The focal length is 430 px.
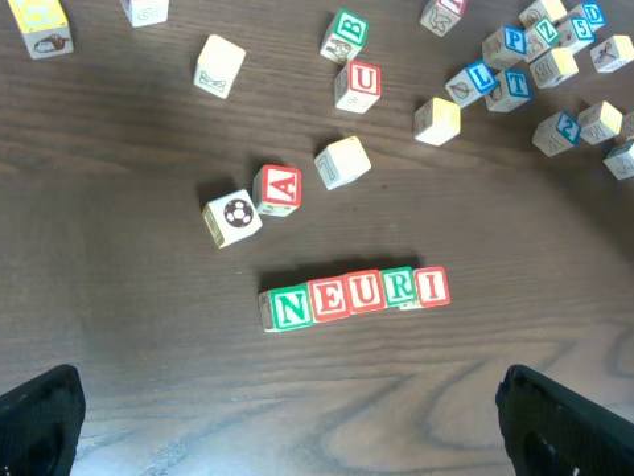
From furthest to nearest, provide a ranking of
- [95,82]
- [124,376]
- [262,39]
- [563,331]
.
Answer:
1. [563,331]
2. [262,39]
3. [95,82]
4. [124,376]

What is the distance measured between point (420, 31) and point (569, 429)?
0.457 metres

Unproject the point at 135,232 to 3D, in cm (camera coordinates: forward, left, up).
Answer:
(29.8, 13.0, 0.4)

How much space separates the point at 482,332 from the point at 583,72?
1.203 ft

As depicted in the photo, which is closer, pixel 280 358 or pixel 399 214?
pixel 280 358

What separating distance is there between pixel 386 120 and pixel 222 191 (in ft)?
0.573

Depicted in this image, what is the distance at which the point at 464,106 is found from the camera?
1.463ft

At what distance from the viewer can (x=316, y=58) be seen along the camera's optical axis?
39.2 cm

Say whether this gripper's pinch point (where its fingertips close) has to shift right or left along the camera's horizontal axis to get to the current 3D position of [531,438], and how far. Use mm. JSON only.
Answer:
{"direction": "right", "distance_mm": 48}

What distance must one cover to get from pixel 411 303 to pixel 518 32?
1.066 ft

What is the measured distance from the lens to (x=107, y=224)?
0.292m

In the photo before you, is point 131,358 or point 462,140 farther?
point 462,140

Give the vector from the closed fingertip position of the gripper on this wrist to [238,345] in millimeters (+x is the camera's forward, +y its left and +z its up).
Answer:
(216, 50, -45)

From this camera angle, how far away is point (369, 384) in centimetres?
34.4

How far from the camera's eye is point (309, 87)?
0.383 metres

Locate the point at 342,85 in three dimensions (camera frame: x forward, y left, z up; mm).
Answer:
(374, -21, 132)

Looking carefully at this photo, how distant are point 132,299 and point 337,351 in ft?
0.522

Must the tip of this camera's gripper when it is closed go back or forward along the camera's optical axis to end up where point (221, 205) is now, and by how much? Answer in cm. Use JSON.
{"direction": "forward", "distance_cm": 20.2}

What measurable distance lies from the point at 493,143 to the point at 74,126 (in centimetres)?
39.1

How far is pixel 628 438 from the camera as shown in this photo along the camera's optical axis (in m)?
0.068

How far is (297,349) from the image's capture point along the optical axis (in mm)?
327

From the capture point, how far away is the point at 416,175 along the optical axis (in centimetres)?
40.8

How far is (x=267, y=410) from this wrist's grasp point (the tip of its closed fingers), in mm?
234

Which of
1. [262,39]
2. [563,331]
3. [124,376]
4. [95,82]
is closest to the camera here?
[124,376]

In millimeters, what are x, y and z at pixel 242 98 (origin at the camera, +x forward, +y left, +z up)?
(355, 63, 116)

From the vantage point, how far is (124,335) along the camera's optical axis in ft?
0.924
